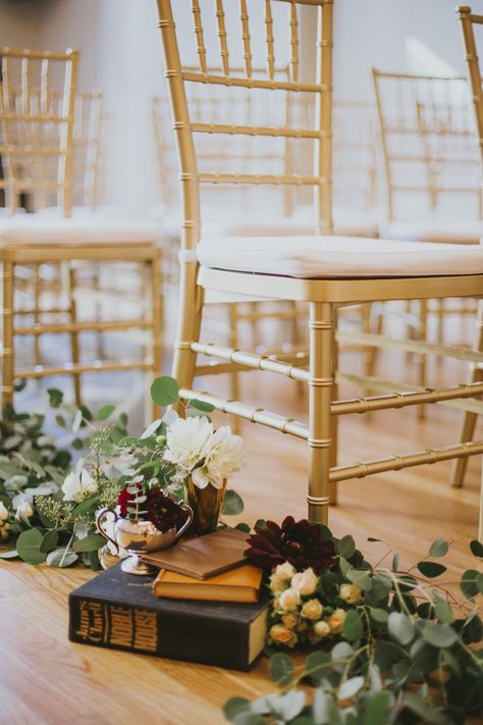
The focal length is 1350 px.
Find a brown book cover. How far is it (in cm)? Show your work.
Pixel: (165, 623)
Edges: (69, 605), (265, 637)
Size in the image = √((265 - 69)² + (637 - 605)²) = 199 px
Real size ≈ 24.0 cm
Distance from the camera = focal length × real size / size in the image = 1350 × 24.0 / 199 = 162.8 cm
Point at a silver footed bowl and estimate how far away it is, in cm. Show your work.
Pixel: (141, 538)
Edges: (101, 535), (181, 535)
Size in the image = 181 - 101 = 80 px
Real size ≈ 10.3 cm
Distance from the camera = focal length × real size / size in the image = 1350 × 10.3 / 80 = 173.8 cm
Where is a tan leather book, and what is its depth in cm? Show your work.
Pixel: (212, 586)
Edges: (153, 587), (261, 583)
Size in the image = √((261 - 153)² + (587 - 583)²) = 108 px
Real size ≈ 13.2 cm
Distance from the camera = focal length × real size / size in the image = 1350 × 13.2 / 108 = 165.0 cm
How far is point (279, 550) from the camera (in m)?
1.711
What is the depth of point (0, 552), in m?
1.984
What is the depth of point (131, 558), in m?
1.738
